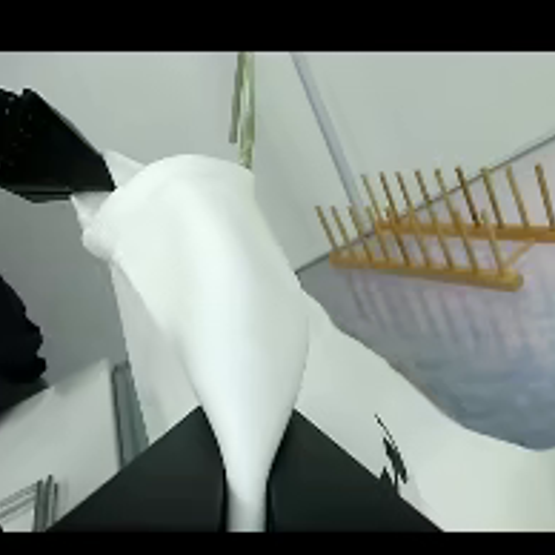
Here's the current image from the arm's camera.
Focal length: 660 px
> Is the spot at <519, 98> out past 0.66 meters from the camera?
Yes.
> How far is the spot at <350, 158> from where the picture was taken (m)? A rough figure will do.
Roughly 1.4 meters from the viewpoint.
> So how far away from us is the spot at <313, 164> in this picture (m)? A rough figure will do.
The depth is 1.4 meters.
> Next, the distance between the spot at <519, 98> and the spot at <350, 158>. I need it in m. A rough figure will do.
0.4 meters or so.
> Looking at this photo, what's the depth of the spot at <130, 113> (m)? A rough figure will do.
The camera is 1.3 meters from the spot at <130, 113>.
